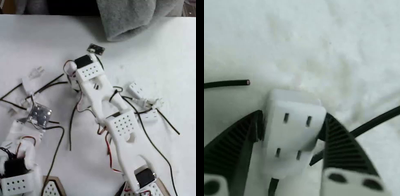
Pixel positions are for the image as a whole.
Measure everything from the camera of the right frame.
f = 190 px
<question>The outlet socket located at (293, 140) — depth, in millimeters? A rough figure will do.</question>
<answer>That's 117mm.</answer>
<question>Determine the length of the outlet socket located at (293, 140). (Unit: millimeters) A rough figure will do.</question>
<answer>That's around 58mm.</answer>
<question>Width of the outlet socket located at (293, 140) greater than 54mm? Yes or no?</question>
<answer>no</answer>
